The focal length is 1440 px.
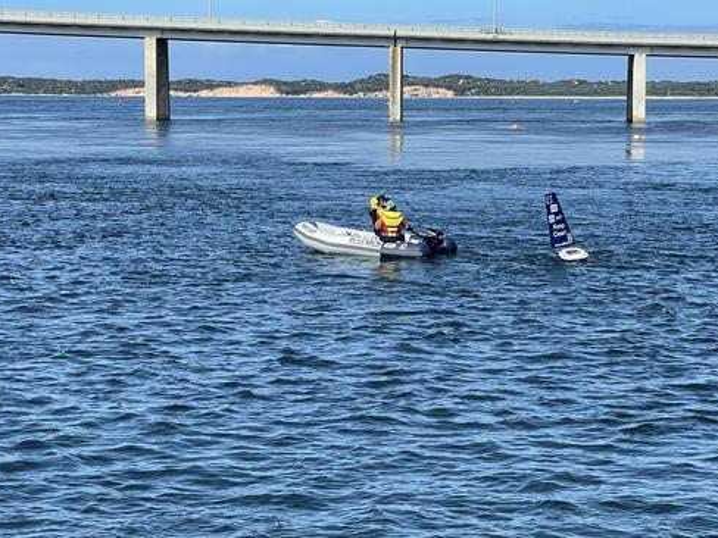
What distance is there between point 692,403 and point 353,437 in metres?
7.06

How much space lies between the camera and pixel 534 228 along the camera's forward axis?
6046 cm

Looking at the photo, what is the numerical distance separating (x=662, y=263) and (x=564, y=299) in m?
9.25

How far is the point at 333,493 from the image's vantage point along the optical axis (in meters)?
22.5

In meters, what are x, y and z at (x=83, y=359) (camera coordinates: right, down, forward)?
(-6.21, 2.04, 32.51)

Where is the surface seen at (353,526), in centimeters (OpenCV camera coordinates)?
(-7, 377, 2099)

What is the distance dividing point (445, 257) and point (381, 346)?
16502 mm

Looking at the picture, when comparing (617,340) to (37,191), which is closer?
(617,340)

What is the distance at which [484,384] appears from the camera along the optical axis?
98.0 ft

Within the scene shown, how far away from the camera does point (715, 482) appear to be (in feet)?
75.2

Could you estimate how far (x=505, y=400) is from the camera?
28.4 meters

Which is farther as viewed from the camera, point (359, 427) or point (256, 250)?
point (256, 250)

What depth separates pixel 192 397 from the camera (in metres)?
28.7

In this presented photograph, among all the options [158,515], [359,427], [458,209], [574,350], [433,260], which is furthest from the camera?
[458,209]

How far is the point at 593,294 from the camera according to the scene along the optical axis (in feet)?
139

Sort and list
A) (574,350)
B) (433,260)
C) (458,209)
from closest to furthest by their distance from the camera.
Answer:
(574,350), (433,260), (458,209)

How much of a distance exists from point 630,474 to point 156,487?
765 cm

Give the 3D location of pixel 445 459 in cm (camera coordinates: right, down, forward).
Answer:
(146, 322, 2427)

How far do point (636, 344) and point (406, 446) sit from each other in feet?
35.4

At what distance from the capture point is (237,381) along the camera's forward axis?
30.2m

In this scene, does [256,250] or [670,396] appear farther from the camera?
[256,250]

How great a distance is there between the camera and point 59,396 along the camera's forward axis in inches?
1137

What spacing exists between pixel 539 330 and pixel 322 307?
666cm
